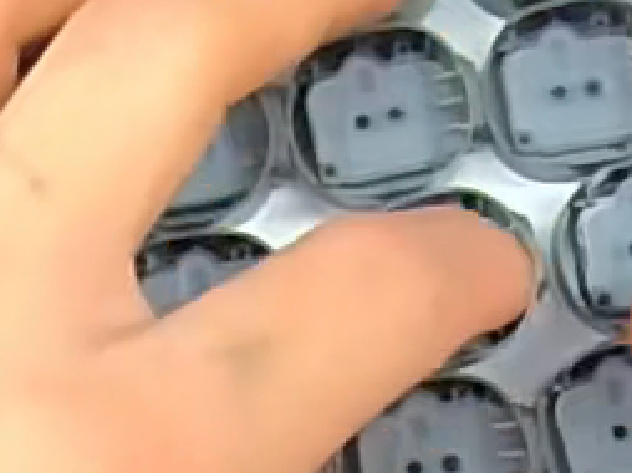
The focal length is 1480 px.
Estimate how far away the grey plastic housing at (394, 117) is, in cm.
22.1
